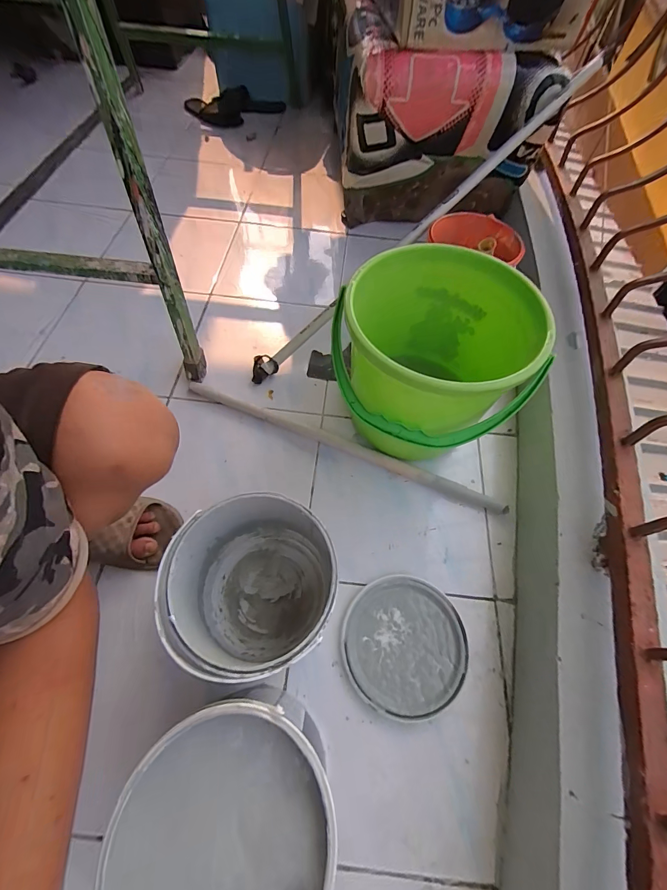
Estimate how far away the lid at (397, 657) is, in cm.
49.3
